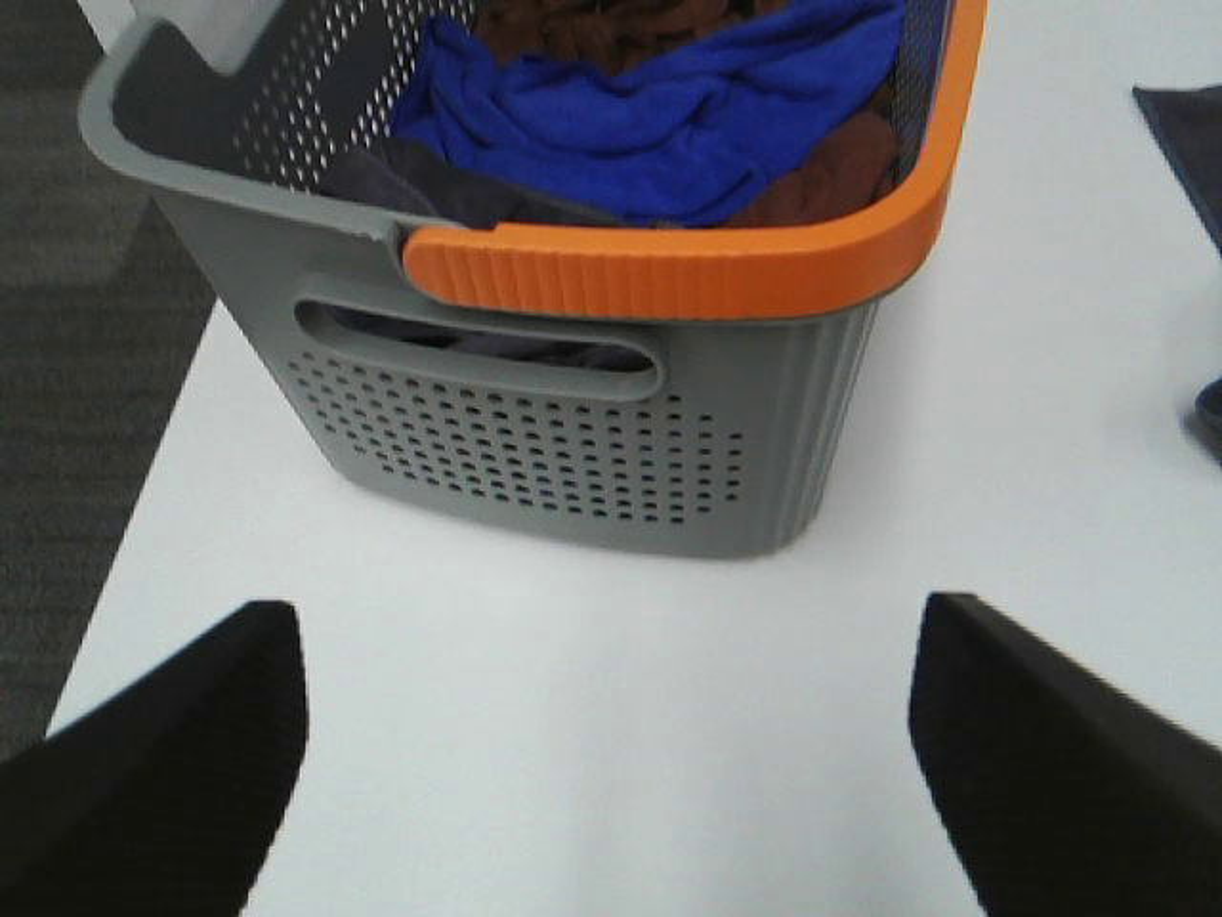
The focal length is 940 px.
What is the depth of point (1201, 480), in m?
0.409
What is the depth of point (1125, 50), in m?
0.586
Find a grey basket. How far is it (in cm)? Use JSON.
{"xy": [697, 453], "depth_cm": 32.7}
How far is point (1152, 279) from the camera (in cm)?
47.7
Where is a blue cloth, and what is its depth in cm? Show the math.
Position in the image: (676, 138)
Opposite edges: (392, 130), (857, 107)
Size in pixels = √((857 − 392)² + (130 − 107)²) = 466 px
Real size ≈ 23.4 cm
Distance = focal length × real size ÷ size in pixels = 940 × 23.4 ÷ 466 = 47.2 cm
